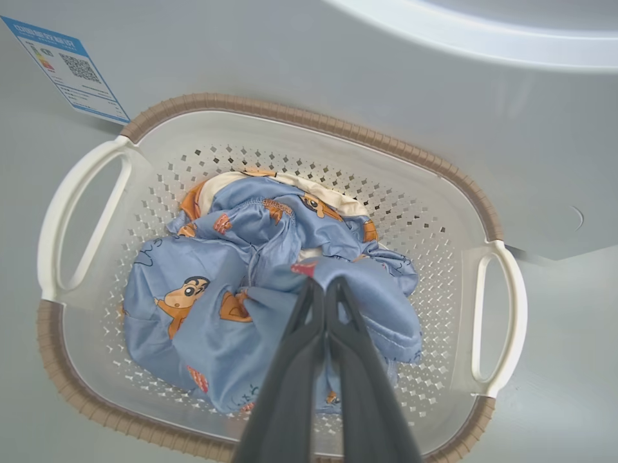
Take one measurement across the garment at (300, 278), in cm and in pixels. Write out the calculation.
Physical size ≈ 23.7 cm
Edge pixels: (125, 313), (404, 258)
Apparent size = sqrt((404 - 125)^2 + (313 - 258)^2) = 284 px
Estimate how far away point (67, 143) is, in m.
0.321
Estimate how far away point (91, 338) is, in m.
0.192
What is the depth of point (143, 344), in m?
0.220
